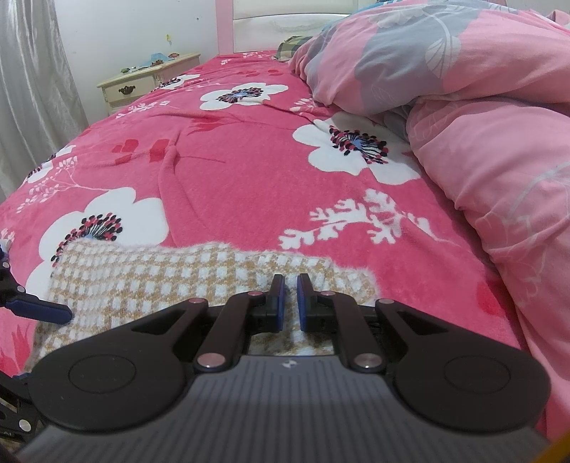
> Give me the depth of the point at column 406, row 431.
Its depth is about 3.6 centimeters.
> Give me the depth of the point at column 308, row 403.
Its depth is about 4.6 centimeters.
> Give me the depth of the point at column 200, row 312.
Its depth is about 8.5 centimeters.
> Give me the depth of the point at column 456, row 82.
Its depth is about 19.0 centimeters.
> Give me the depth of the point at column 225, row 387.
Its depth is about 5.0 centimeters.
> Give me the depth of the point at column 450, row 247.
Its depth is about 20.1 centimeters.
